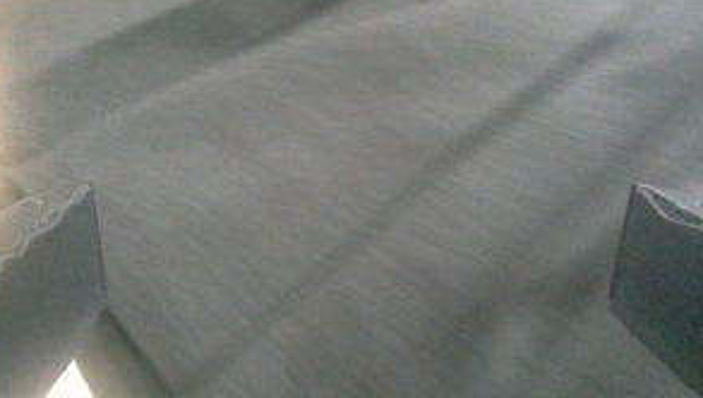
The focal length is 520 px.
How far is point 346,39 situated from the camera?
202 mm

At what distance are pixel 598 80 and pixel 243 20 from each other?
0.139m

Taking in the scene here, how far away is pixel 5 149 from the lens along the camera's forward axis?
17.7 cm

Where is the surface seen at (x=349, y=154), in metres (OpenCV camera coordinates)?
(-0.001, -0.016, 0.182)

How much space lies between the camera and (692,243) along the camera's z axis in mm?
74

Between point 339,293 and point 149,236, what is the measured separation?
0.064 m

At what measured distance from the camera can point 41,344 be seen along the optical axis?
68 mm

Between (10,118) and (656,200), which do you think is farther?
(10,118)

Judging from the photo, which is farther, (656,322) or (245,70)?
(245,70)

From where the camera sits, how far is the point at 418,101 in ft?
0.629

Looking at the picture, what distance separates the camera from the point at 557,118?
0.626 feet

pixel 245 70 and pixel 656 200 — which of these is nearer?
pixel 656 200

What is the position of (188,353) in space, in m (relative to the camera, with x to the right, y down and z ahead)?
(-0.048, 0.045, 0.152)

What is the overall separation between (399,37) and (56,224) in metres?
0.161

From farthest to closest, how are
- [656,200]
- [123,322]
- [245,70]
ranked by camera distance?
[245,70] → [123,322] → [656,200]

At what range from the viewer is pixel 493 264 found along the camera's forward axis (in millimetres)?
168

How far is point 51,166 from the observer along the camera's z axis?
0.571ft

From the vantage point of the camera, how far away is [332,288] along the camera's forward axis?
6.39 inches

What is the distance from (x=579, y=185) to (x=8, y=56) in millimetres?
219

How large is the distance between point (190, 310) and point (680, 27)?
213 millimetres

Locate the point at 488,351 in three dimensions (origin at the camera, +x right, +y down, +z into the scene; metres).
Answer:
(0.039, 0.044, 0.157)

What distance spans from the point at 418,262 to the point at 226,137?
80mm

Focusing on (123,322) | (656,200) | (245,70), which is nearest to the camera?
(656,200)
